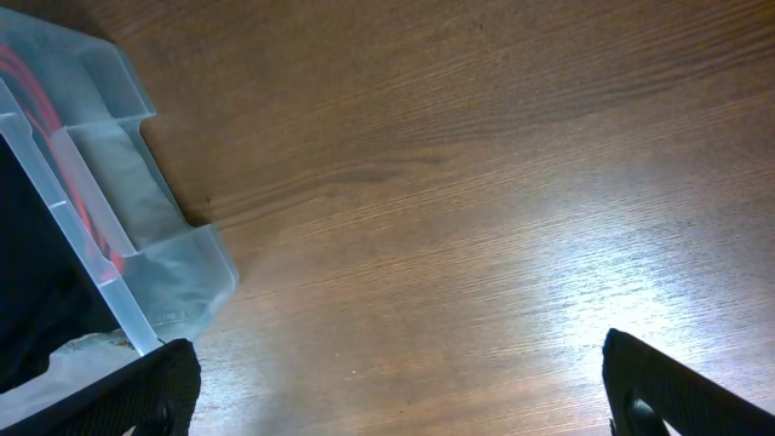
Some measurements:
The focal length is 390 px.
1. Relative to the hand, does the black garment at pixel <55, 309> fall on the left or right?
left
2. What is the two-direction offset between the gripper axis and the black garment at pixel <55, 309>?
left 266 millimetres, down 127 millimetres
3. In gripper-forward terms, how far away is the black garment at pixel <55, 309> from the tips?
about 180 millimetres
